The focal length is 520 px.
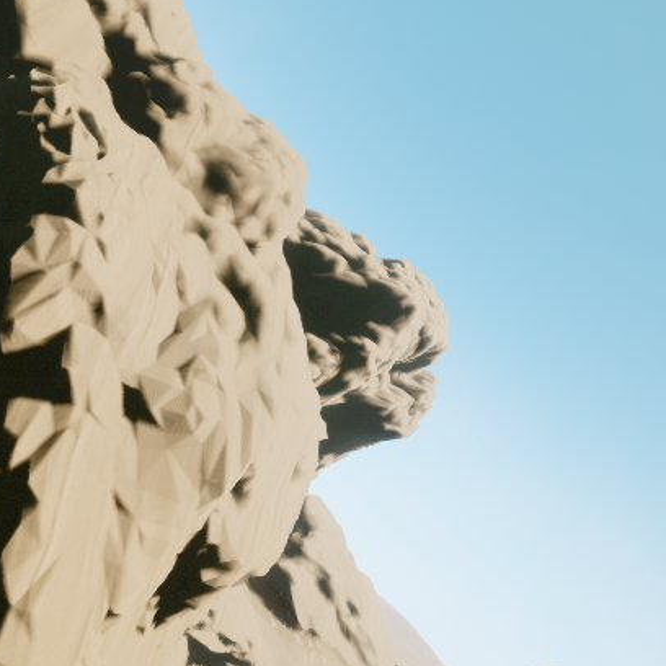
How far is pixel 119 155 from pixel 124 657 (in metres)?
18.7

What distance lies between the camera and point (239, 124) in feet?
100

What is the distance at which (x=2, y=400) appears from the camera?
13.5 m

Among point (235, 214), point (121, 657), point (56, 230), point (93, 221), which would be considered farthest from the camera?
point (235, 214)

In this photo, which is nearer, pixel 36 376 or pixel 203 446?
pixel 36 376

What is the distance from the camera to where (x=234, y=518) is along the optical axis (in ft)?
67.3

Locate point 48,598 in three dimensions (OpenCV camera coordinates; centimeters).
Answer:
(-679, 631, 1176)

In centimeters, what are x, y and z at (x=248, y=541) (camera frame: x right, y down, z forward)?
(-353, 855, 2122)

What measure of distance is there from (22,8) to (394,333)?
33116mm

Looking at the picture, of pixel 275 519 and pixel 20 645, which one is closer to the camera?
pixel 20 645

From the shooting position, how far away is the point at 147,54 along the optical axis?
27745 millimetres

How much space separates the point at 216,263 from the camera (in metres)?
23.0

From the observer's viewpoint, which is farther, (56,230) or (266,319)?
(266,319)

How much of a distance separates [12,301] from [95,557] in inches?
295

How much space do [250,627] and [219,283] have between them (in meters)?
59.2

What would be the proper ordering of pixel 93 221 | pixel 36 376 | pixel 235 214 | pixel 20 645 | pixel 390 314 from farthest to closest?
pixel 390 314 > pixel 235 214 > pixel 93 221 > pixel 36 376 > pixel 20 645

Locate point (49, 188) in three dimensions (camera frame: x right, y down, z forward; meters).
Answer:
(-9.30, -4.73, 16.14)

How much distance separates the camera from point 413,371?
192 feet

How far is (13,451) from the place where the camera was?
42.2ft

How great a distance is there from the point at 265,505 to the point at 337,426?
29267mm

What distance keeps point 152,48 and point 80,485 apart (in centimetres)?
2560

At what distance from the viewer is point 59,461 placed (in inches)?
530

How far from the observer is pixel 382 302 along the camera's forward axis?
43586 millimetres
